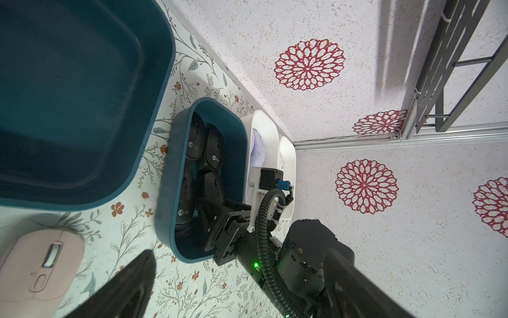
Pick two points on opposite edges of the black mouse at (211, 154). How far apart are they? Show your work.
Actual size ≈ 8.7 cm
Endpoints: (206, 172), (219, 131)
Size in the image = √((219 − 206)² + (172 − 131)²) = 43 px
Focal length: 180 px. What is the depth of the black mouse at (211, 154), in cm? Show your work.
Distance from the camera = focal length × actual size ÷ size in the image = 180 × 8.7 ÷ 43 = 36.4 cm
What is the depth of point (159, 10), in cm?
23.1
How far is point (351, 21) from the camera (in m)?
0.343
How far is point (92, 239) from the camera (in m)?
0.215
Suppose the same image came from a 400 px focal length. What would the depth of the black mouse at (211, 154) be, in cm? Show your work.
Distance from the camera = focal length × actual size ÷ size in the image = 400 × 8.7 ÷ 43 = 80.9 cm
